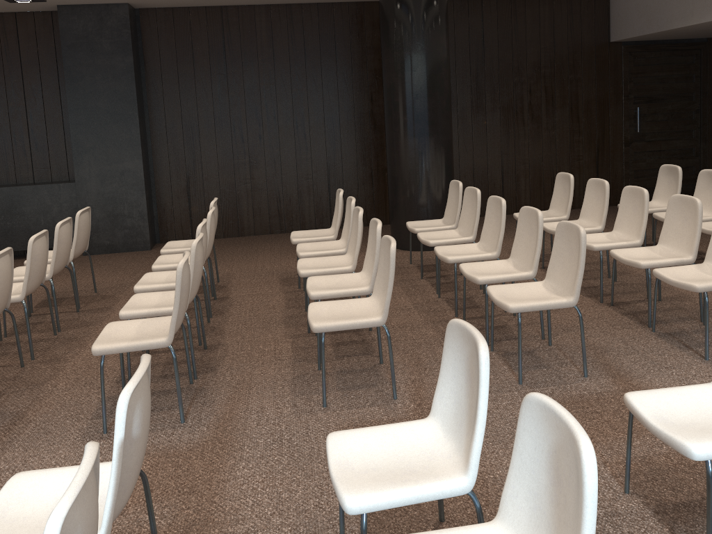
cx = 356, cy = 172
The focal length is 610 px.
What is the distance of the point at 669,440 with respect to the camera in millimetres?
2188

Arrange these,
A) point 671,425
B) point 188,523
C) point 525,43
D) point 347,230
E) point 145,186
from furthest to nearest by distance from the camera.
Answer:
1. point 525,43
2. point 145,186
3. point 347,230
4. point 188,523
5. point 671,425

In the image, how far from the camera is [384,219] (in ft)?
28.8

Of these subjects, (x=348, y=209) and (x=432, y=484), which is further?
(x=348, y=209)

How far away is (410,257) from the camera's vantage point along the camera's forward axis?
652cm

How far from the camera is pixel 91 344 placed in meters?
4.69

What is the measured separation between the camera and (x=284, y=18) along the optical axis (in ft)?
27.2

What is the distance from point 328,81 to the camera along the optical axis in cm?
846

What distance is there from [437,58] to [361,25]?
1.91 metres

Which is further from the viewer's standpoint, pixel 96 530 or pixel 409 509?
pixel 409 509

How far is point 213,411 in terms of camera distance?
139 inches

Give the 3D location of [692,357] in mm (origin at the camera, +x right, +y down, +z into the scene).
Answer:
(2143, 1174, 3885)

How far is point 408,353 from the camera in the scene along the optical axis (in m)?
4.18

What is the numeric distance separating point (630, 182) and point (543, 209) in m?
1.47

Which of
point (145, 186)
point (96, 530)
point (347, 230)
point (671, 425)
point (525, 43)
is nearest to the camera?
point (96, 530)

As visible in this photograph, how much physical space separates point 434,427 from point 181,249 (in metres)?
3.91

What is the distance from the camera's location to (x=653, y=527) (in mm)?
2386

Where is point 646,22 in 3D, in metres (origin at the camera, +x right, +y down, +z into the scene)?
(3.88, -2.01, 8.14)

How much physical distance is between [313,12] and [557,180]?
3981 mm

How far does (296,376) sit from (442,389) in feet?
5.92

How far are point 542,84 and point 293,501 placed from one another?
7.46m

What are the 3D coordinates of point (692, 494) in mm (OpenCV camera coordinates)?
(1416, 1355, 2566)

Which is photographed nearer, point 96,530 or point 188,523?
point 96,530
